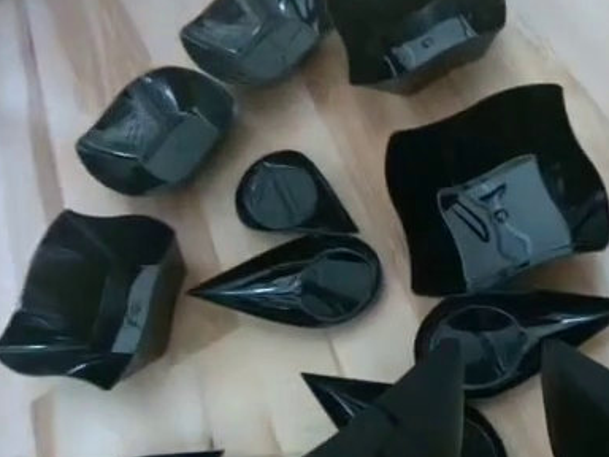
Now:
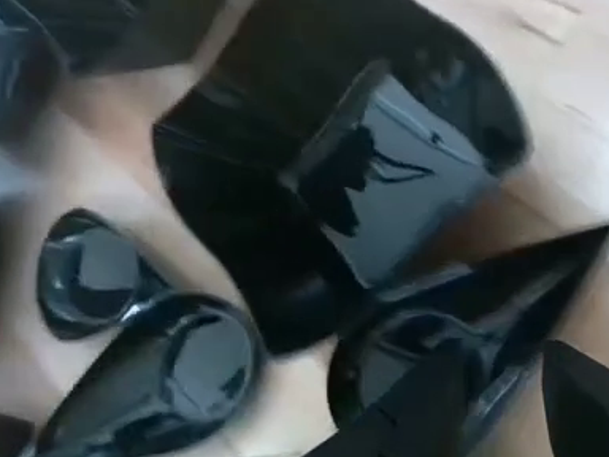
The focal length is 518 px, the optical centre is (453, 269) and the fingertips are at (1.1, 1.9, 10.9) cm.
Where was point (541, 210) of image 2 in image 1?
[590, 281]
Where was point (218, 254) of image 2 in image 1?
[402, 222]
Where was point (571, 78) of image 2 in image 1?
out of view
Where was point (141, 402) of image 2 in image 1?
[285, 289]
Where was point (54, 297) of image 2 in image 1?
[248, 197]
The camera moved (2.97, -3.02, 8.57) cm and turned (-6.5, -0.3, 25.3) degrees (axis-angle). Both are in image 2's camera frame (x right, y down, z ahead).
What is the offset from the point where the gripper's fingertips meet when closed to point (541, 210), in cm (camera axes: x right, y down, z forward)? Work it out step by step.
Match in image 1: (590, 281)
Lens distortion: small
Corrected for the turn = (590, 281) rotated by (6.5, 0.3, -25.3) degrees = (573, 163)
Parallax in y = 163 - 210 = -47 px
Pixels from centre = 163 - 269 = -106 px
Depth = (focal length · move down - pixels from centre · move ahead) / parallax = (518 · (-3.02) - (-106) · 8.57) / (-47) = (-1564.36 - (-908.42)) / (-47) = -655.94 / (-47) = 14.0 cm
Right of the camera = (x - centre x) · depth / focal length = (541 - 453) · 14.0 / 518 = 2.4 cm
Down from the camera = (y - centre y) · depth / focal length = (210 - 269) · 14.0 / 518 = -1.6 cm
Offset = (right, down, depth) - fingertips = (2.4, -1.6, 14.0) - (1.1, 1.9, 10.9) = (1.3, -3.5, 3.1) cm
Between the fingers? no
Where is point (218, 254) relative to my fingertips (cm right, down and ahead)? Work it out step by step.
Match in image 1: (402, 222)
Lens distortion: small
Corrected for the turn = (402, 222) rotated by (6.5, 0.3, -25.3) degrees = (376, 190)
Parallax in x = 376 - 218 = 158 px
Pixels from centre = 376 - 453 = -77 px
Depth = (focal length · move right - pixels from centre · move ahead) / parallax = (518 · 2.97 - (-77) · 8.57) / 158 = (1538.46 - (-659.89)) / 158 = 2198.35 / 158 = 13.9 cm
Right of the camera = (x - centre x) · depth / focal length = (218 - 453) · 13.9 / 518 = -6.3 cm
Down from the camera = (y - centre y) · depth / focal length = (254 - 269) · 13.9 / 518 = -0.4 cm
Offset = (right, down, depth) - fingertips = (-6.3, -0.4, 13.9) - (1.1, 1.9, 10.9) = (-7.4, -2.3, 3.0) cm
Between the fingers? no
